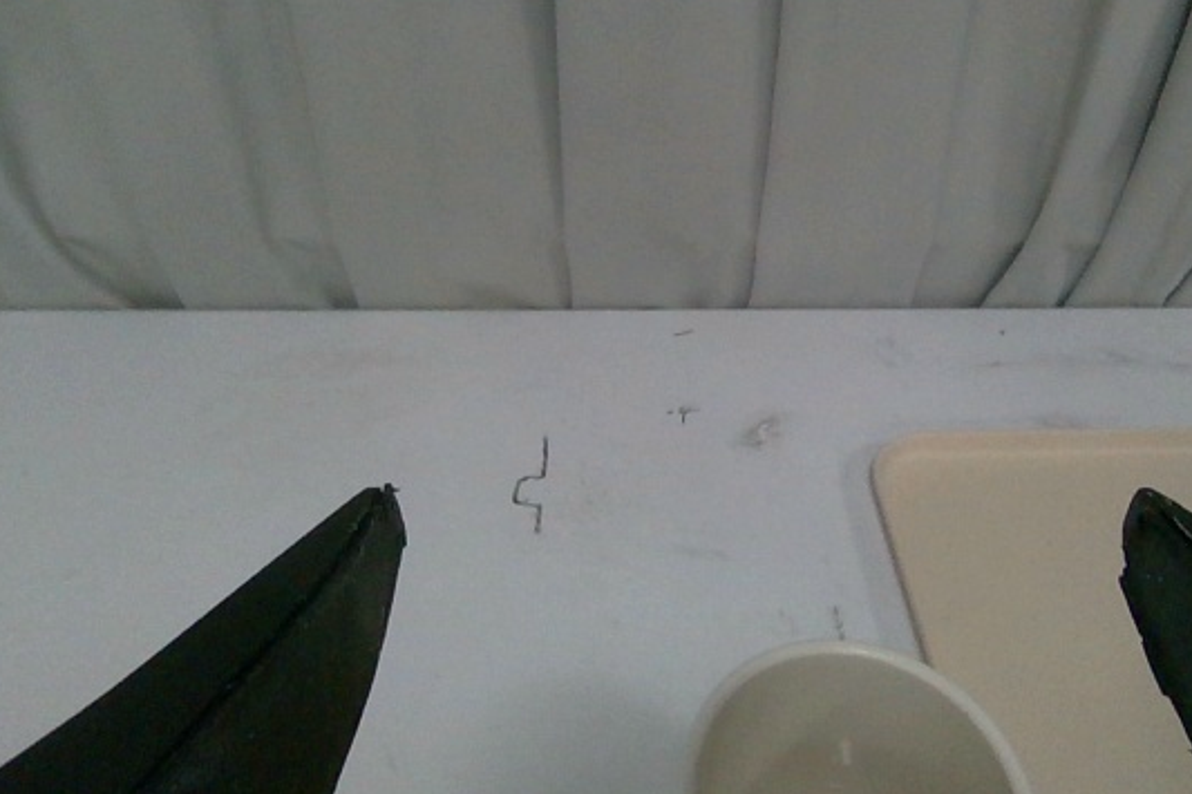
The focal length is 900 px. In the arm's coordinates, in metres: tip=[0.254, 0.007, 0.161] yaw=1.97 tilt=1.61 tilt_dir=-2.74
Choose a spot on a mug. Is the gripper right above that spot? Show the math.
Mug: pixel (855, 739)
Where the gripper would land: below the image
Offset right in the image ≈ 0.062 m
Offset up in the image ≈ 0.117 m
Image right, in the arm's axes = (cos(yaw), sin(yaw)) = (cos(1.97), sin(1.97)) = (-0.389, 0.921)
Image up, in the arm's axes = (-sin(yaw), cos(yaw)) = (-0.921, -0.389)
Move = offset right × image right + offset up × image up = 0.062 × (-0.389, 0.921) + 0.117 × (-0.921, -0.389) = (-0.132, 0.012) m
Goal = tip + move = (0.254, 0.007) + (-0.132, 0.012) = (0.122, 0.019) m
Distance to move = √((-0.132)² + 0.012²) = 0.133 m
Lined up (within 0.02 m)? 0.133 ≥ 0.02, so no
